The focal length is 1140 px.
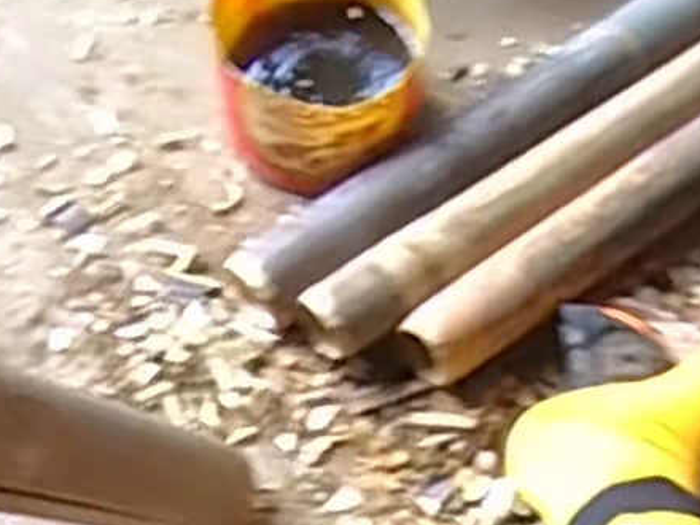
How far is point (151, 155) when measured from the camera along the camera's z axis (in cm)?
79.7

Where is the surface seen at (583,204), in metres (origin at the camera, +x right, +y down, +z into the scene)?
(0.142, -0.035, 0.696)

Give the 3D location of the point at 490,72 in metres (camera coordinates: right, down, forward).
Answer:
(0.102, -0.138, 0.832)

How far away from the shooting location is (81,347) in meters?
0.71

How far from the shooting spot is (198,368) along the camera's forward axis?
701 mm

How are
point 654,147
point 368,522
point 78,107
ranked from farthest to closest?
point 78,107 → point 654,147 → point 368,522

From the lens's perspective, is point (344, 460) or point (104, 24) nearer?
point (344, 460)

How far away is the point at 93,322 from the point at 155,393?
0.07m

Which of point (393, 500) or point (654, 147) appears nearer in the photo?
point (393, 500)

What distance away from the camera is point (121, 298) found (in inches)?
28.93

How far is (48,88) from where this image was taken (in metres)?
0.82

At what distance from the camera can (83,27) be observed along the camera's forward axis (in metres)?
0.86

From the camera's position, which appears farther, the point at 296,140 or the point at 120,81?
the point at 120,81

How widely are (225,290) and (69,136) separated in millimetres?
173

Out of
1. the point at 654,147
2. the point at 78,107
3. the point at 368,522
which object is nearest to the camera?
the point at 368,522

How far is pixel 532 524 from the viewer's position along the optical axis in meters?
0.64

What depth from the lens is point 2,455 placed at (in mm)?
418

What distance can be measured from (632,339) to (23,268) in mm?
389

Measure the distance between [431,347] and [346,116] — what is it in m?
0.17

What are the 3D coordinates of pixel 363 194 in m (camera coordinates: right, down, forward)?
(0.008, -0.042, 0.707)

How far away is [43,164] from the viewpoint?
2.589 feet

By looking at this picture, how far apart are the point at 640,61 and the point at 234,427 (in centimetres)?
36.1

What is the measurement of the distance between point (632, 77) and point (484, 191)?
139mm
